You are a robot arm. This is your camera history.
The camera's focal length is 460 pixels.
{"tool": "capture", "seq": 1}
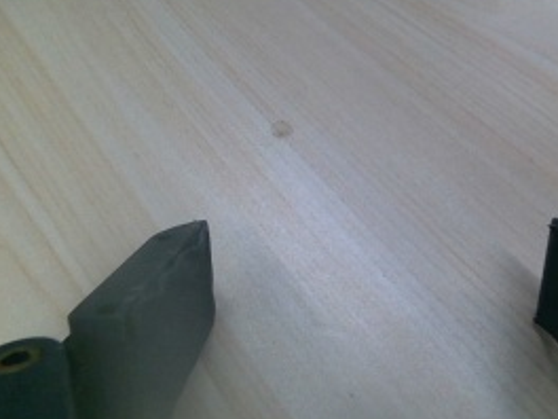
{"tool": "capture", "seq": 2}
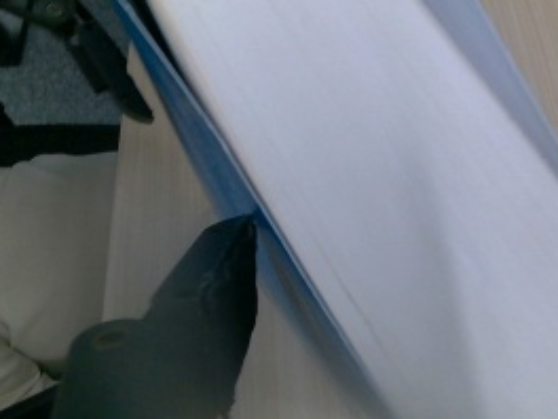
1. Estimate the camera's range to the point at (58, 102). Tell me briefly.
I'd estimate 1303 millimetres.
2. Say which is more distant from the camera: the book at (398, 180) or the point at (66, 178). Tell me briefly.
The point at (66, 178) is more distant.
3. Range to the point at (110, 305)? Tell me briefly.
About 311 millimetres.
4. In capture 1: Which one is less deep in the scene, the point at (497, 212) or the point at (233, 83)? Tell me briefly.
Looks like the point at (497, 212).
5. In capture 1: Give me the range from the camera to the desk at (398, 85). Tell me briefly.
About 139 millimetres from the camera.
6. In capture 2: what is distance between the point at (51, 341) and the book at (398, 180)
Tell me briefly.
Approximately 413 millimetres.
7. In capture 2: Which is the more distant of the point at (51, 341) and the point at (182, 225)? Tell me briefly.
The point at (51, 341), I'd say.
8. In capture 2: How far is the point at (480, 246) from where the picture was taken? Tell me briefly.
It's about 72 millimetres away.
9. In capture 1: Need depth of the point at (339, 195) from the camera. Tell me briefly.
Maybe 122 millimetres.
